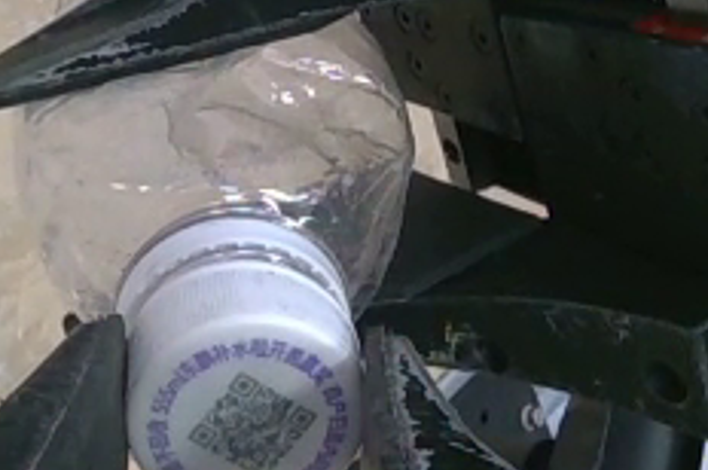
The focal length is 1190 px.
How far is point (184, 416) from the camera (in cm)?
13.6
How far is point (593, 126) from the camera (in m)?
0.197
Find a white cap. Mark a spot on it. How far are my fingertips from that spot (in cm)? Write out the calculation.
Where the fingertips would meet: pixel (240, 350), depth ≈ 14.8 cm
White cap: pixel (242, 410), depth ≈ 13.6 cm
Ahead = object depth - fingertip depth = 13.6 - 14.8 = -1.2 cm
Right of the fingertips ≈ 0.1 cm
Down from the fingertips ≈ 0.5 cm
Total distance = √(ahead² + right² + down²) = √((-1.2)² + 0.1² + 0.5²) = 1.3 cm
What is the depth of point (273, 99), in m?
0.182
